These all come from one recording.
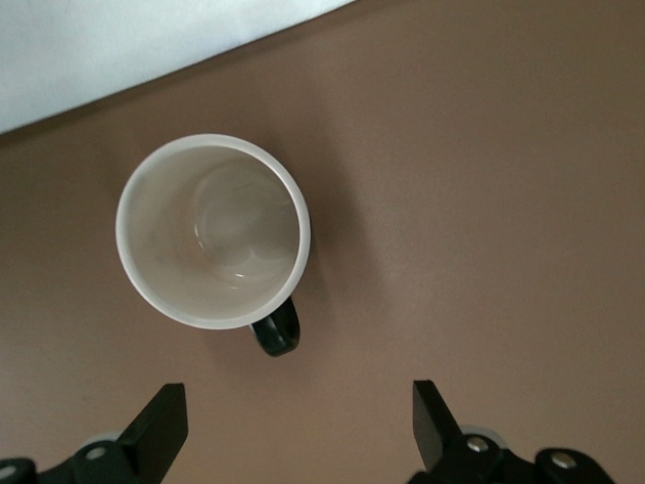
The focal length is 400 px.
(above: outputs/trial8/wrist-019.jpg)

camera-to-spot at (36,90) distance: 10.5 inches
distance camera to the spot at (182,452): 11.6 inches
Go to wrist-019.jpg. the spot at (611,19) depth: 10.1 inches
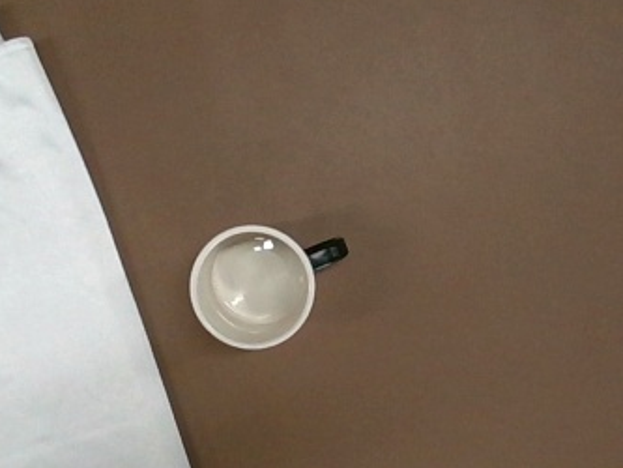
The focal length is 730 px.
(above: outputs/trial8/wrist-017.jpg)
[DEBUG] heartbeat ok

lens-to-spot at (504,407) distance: 25.1 inches
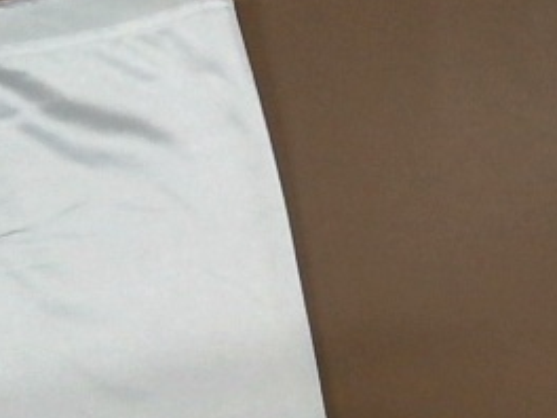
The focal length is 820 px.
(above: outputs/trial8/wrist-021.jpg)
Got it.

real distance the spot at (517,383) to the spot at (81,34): 15.9 inches
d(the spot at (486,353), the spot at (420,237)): 3.8 inches
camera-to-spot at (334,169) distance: 23.5 inches
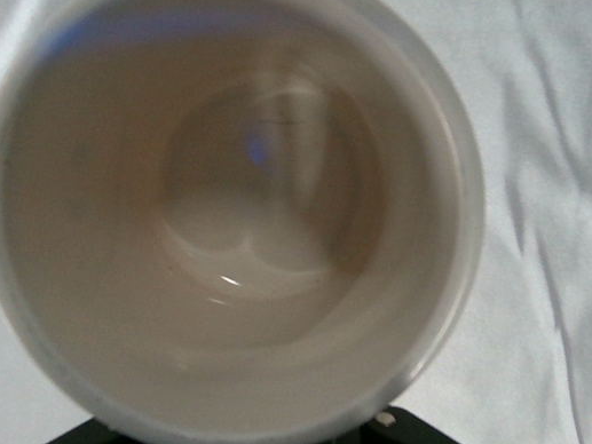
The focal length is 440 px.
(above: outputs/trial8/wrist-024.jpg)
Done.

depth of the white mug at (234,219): 6.4 inches
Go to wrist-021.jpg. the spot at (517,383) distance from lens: 22.4 inches
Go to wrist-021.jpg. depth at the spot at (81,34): 24.8 inches
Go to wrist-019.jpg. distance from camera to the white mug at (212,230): 10.9 inches
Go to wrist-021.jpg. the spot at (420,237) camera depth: 23.0 inches
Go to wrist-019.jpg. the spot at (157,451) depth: 4.8 inches
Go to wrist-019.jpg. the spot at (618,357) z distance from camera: 11.1 inches
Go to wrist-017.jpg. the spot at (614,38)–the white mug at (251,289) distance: 14.7 inches
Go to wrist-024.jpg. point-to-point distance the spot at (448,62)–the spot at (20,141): 7.5 inches
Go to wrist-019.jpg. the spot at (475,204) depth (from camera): 10.7 inches
